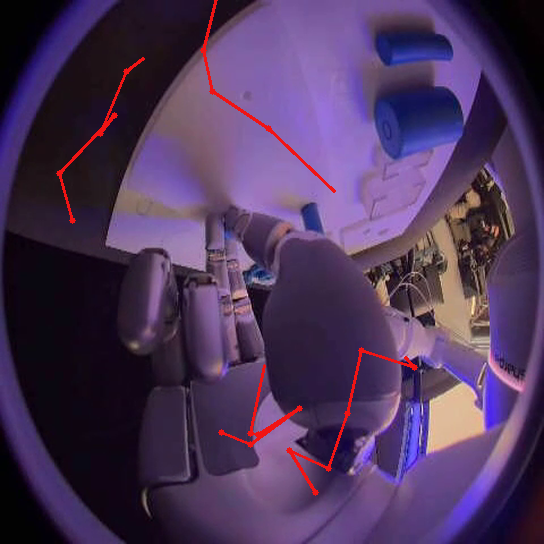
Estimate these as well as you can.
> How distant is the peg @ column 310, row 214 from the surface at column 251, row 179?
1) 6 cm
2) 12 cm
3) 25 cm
1
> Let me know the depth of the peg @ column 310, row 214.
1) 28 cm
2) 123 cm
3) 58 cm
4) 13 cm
4
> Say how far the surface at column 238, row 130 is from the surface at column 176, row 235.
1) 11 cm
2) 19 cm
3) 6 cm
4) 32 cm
1
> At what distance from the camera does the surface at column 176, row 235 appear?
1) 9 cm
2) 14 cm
2
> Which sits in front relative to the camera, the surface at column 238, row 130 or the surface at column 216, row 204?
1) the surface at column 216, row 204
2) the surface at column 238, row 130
2
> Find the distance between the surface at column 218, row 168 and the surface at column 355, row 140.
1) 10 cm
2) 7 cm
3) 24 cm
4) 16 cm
1
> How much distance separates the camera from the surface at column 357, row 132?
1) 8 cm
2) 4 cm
1
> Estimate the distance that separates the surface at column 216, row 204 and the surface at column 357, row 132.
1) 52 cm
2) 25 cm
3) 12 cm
3
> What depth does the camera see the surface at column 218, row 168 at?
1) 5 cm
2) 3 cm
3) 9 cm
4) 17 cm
3
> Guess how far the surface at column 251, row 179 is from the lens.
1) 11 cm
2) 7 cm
1
